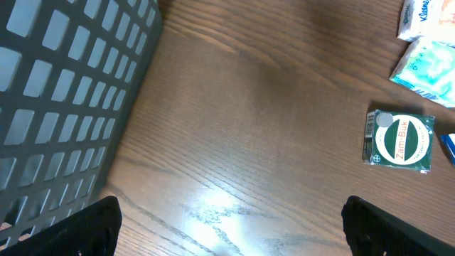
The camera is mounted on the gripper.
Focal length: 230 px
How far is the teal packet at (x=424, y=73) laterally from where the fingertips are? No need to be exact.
Close to 216 millimeters to the right.
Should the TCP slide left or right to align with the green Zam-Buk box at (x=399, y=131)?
From what I can see, right.
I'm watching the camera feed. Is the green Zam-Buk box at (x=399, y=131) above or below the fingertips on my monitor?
The green Zam-Buk box at (x=399, y=131) appears above the fingertips in the 2D image.
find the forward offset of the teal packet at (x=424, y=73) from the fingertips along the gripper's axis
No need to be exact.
Looks like 183 millimeters.
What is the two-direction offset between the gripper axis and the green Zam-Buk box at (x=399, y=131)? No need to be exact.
It's 191 millimeters to the right and 44 millimeters down in the gripper's frame.
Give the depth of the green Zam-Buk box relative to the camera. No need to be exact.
About 256 millimeters.
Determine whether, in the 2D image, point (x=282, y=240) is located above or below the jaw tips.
Point (x=282, y=240) appears below the jaw tips in the 2D image.
